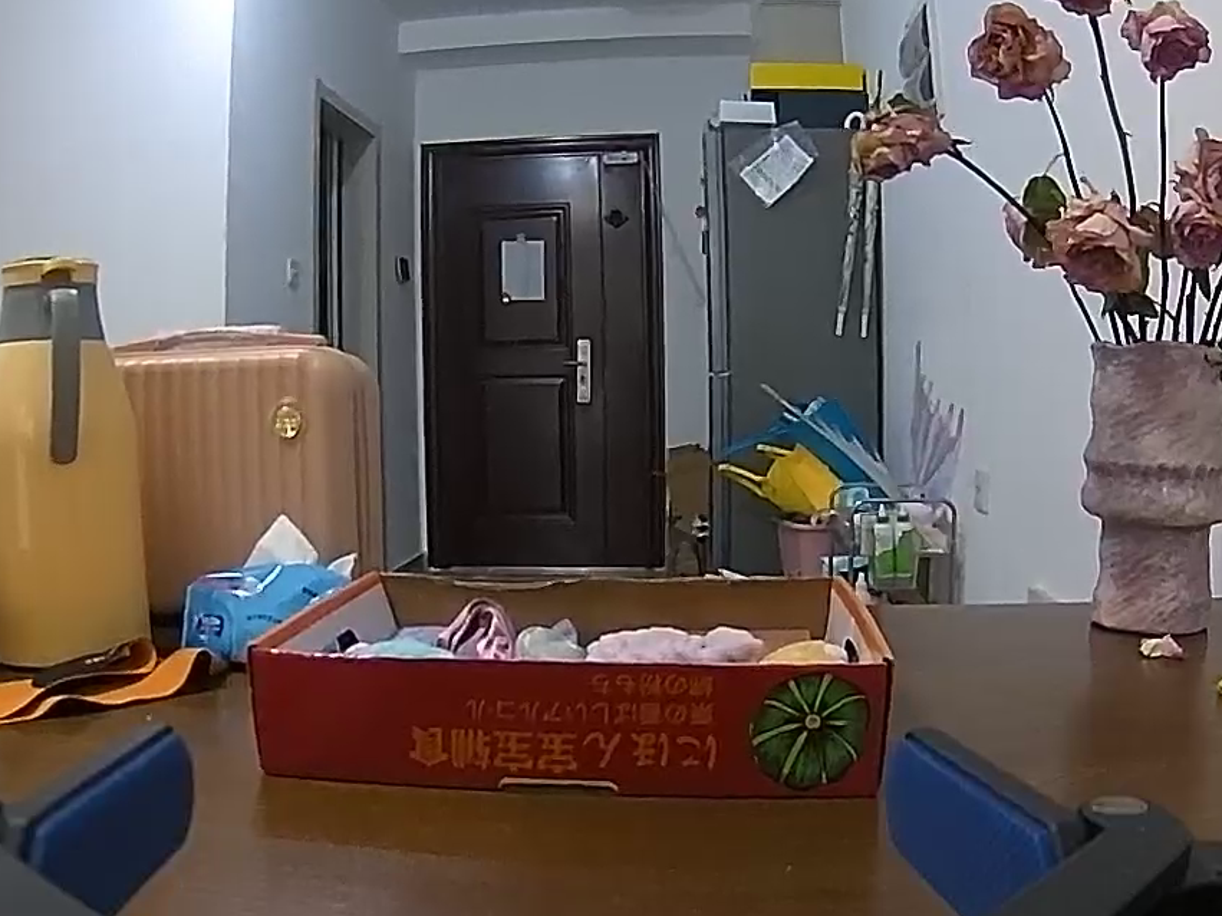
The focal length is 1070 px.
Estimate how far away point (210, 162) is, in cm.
304.3
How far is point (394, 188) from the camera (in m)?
4.84
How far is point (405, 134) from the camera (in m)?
5.04
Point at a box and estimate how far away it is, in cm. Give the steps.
Location: (760, 728)
Edges: (250, 674), (891, 692)
Apparent span = sqrt((891 - 250)^2 + (692 - 674)^2) = 641 px
Actual span ≈ 32.4 cm
Depth = focal length * actual span / apparent span = 1070 * 32.4 / 641 = 54.1 cm
